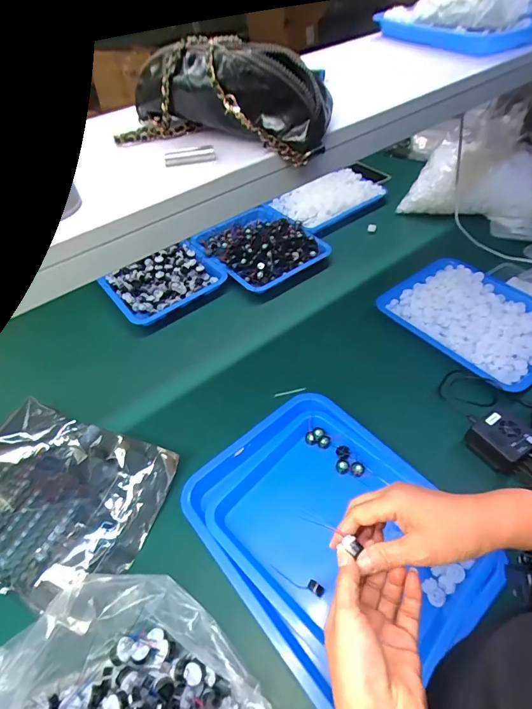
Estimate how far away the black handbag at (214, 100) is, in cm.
40.3
